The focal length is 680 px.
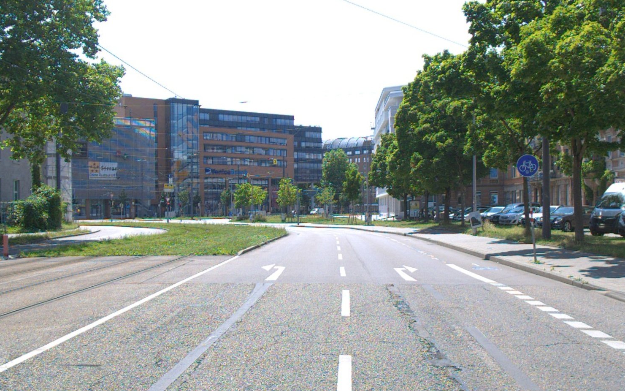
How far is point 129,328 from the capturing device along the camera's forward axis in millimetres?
8694

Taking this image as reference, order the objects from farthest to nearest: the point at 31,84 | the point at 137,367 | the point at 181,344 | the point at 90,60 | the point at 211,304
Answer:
1. the point at 90,60
2. the point at 31,84
3. the point at 211,304
4. the point at 181,344
5. the point at 137,367

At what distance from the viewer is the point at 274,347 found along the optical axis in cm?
746

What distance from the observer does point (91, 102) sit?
34.4 metres

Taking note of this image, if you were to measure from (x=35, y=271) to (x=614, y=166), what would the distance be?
54.7 metres

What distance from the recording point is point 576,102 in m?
22.7

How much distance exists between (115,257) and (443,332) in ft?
52.5

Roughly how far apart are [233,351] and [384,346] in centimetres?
168

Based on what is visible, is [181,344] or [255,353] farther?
[181,344]

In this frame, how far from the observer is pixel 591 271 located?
1593 centimetres

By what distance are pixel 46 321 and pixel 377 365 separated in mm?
4949

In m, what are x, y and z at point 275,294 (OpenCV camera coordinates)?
(-0.66, 1.67, 11.97)

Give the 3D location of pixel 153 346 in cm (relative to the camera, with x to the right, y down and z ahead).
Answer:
(-178, 161, 758)

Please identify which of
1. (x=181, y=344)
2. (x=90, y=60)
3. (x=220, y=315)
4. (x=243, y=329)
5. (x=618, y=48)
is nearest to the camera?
(x=181, y=344)

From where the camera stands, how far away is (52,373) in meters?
6.31

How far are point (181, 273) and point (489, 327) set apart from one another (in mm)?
9241

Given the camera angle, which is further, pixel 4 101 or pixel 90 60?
pixel 90 60

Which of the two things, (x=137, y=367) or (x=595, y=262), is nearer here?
(x=137, y=367)

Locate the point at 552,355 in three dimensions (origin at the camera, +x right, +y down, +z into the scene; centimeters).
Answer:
(253, 161, 714)

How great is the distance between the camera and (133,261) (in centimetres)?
2055

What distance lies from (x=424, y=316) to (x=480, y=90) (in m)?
18.2

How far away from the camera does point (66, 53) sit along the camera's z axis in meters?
36.2

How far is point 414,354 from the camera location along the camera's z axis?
280 inches
